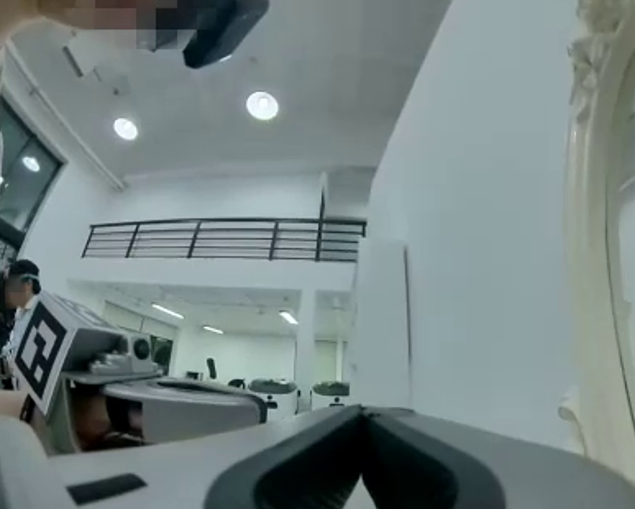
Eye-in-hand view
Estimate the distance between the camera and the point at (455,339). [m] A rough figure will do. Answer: 0.6m
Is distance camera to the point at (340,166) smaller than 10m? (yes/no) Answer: yes
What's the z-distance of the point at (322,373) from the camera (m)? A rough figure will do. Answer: 4.8m
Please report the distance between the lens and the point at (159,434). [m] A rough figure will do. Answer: 0.1m
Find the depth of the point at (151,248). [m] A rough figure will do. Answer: 4.5m
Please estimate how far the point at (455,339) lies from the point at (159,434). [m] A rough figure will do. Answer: 0.7m
